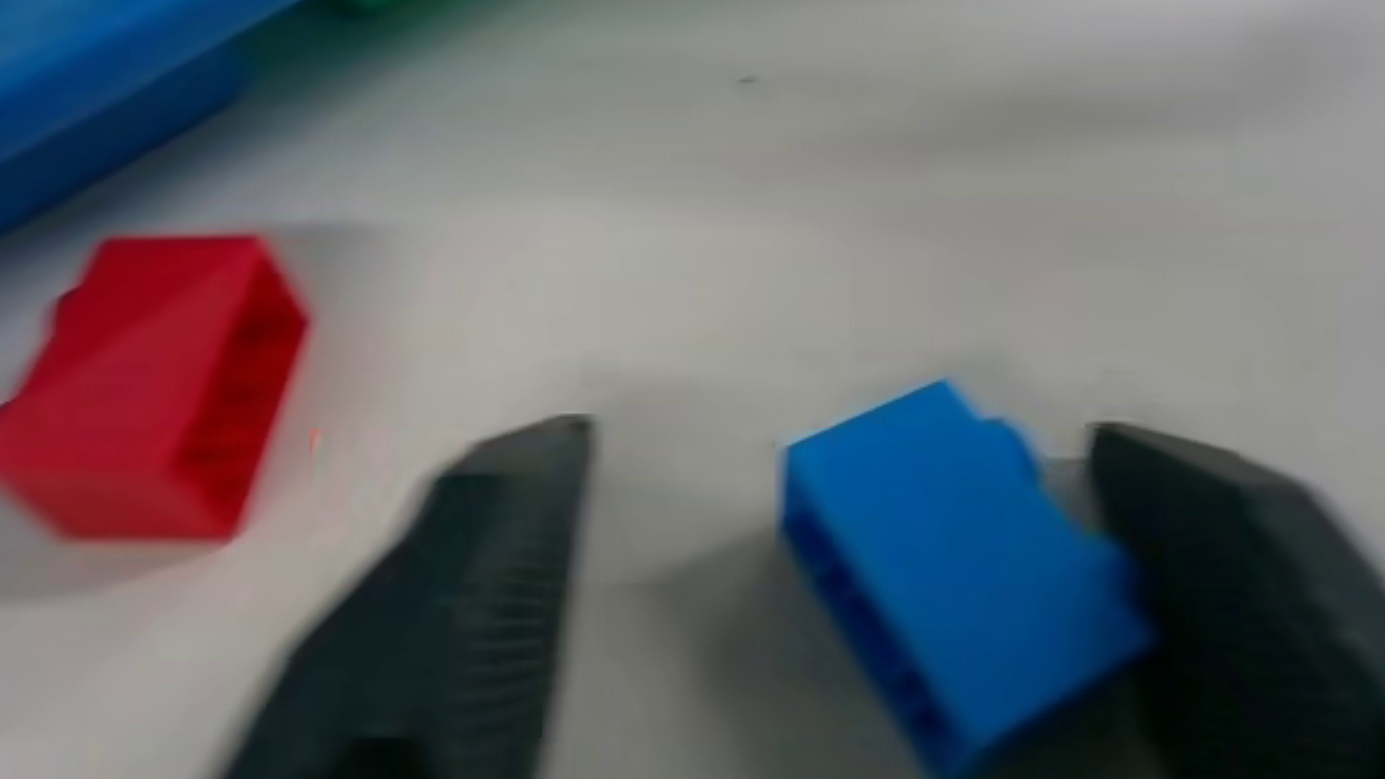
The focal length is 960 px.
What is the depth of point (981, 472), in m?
0.094
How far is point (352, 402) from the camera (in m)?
0.122
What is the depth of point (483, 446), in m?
0.097
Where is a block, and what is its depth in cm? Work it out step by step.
Position in the image: (957, 572)
Opposite edges: (866, 414), (1053, 707)
Span in the image = sqrt((1053 - 866)^2 + (707 - 414)^2) = 348 px
True span: about 3.4 cm
Depth = focal length * true span / span in the image = 960 * 3.4 / 348 = 9.4 cm
